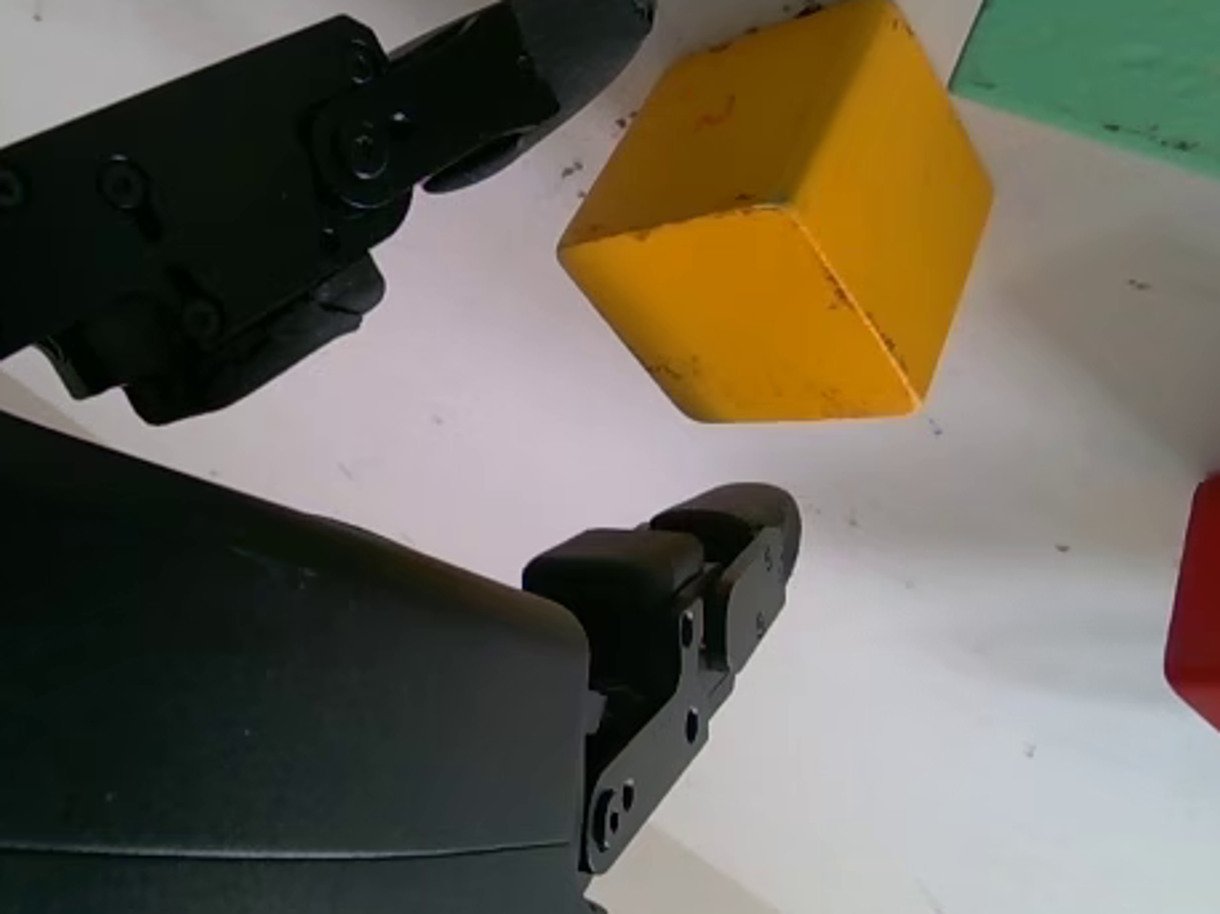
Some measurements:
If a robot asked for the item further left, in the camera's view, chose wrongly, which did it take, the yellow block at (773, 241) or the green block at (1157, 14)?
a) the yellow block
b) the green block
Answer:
b)
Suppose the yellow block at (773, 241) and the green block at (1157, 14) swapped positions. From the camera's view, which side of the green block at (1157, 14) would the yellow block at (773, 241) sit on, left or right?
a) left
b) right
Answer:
b)
